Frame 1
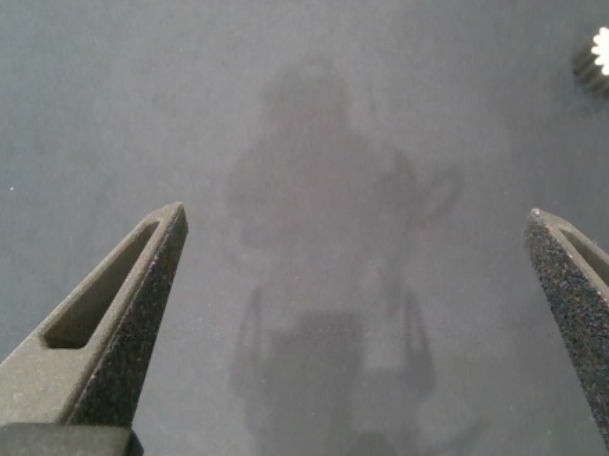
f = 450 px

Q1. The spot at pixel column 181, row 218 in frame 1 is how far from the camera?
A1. 4.8 inches

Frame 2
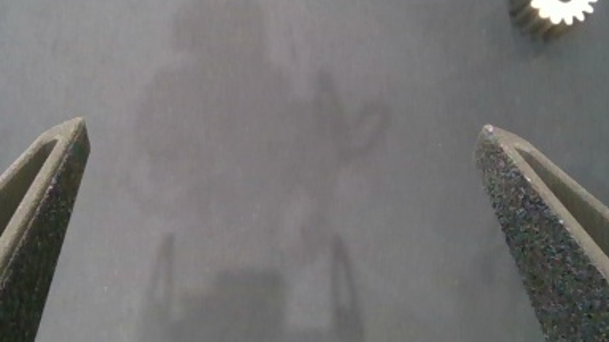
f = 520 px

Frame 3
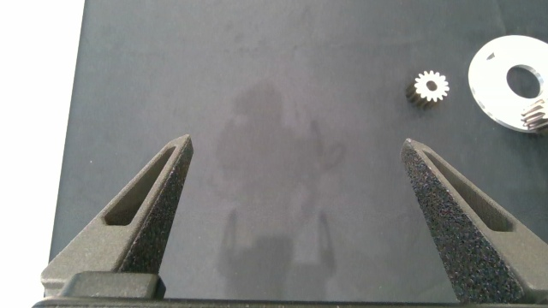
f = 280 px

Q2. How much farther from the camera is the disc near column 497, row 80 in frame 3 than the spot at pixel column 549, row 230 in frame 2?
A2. 10.4 inches

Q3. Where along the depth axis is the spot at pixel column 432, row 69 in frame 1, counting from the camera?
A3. 12.6 inches

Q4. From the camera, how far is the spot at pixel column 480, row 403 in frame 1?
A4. 11.2 inches

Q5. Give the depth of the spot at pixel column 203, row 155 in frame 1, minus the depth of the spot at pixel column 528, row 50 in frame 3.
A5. -2.4 inches

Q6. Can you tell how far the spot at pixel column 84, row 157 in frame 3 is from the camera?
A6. 13.2 inches

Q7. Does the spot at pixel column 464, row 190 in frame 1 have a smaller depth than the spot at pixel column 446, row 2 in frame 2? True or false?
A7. True

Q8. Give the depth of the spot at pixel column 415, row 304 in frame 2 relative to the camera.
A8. 12.6 inches

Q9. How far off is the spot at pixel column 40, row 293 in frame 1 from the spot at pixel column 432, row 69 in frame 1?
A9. 12.3 inches

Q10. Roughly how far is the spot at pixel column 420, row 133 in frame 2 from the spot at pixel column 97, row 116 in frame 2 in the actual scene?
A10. 8.1 inches

